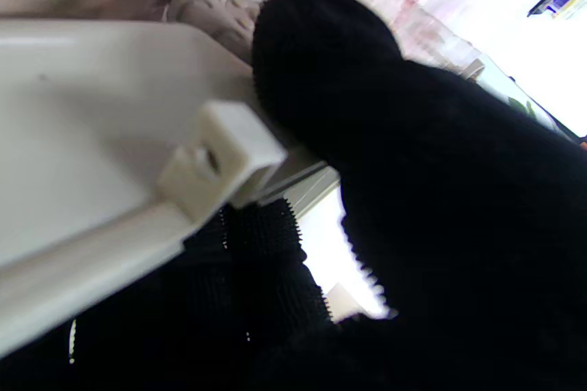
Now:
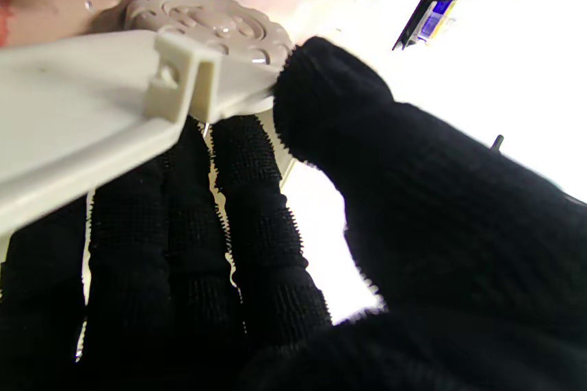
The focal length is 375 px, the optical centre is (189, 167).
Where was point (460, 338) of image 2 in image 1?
on the gripper
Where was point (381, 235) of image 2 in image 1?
on the gripper
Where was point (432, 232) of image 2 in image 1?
on the gripper
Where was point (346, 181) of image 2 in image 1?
on the gripper
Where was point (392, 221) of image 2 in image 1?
on the gripper
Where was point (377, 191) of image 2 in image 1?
on the gripper
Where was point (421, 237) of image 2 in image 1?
on the gripper
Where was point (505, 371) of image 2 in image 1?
on the gripper
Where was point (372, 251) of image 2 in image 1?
on the gripper
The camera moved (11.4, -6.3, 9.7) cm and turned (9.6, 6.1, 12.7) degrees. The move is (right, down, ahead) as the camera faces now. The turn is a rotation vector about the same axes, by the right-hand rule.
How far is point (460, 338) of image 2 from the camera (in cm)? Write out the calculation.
Same point in image 1: it moves with the camera, so can't triangulate
Estimated depth ≈ 4.7 cm
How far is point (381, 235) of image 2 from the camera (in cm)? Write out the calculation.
Same point in image 1: it moves with the camera, so can't triangulate
Estimated depth ≈ 6.1 cm
